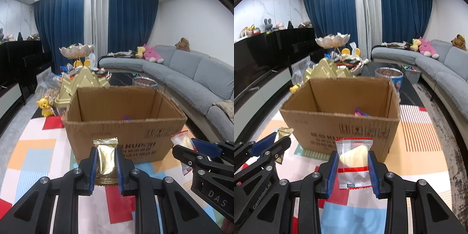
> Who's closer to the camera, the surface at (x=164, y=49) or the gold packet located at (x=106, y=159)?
the gold packet located at (x=106, y=159)
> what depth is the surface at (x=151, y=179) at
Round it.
0.07 m
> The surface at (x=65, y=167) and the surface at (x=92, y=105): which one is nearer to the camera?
the surface at (x=65, y=167)
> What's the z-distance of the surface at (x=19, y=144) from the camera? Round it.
0.27 m
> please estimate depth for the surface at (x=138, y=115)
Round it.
0.35 m
